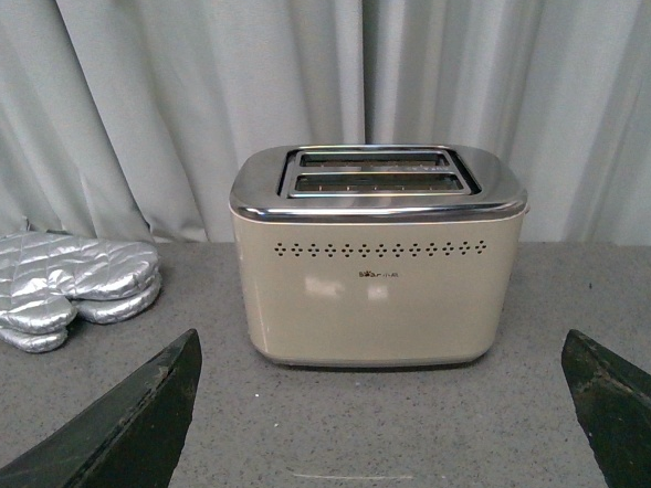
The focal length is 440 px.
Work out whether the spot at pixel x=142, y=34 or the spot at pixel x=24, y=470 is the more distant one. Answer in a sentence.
Out of the spot at pixel x=142, y=34 and the spot at pixel x=24, y=470, the one further from the camera is the spot at pixel x=142, y=34.
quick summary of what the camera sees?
A cream toaster with a shiny metal top sits on a grey speckled surface in front of pale curtains, with a puffy silver item on the left and dark gripper fingers at both lower edges.
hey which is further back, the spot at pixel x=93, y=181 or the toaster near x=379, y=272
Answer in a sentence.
Between the spot at pixel x=93, y=181 and the toaster near x=379, y=272, the object deeper in the scene is the spot at pixel x=93, y=181.
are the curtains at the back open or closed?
Closed
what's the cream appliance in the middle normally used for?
It's used for toasting slices of bread.
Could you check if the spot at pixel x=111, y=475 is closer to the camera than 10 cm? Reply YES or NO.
YES.
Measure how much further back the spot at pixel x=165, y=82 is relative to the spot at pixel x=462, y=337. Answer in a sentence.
The front-to-back separation from the spot at pixel x=462, y=337 back to the spot at pixel x=165, y=82 is 16 cm.
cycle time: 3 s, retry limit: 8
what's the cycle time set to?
3 s
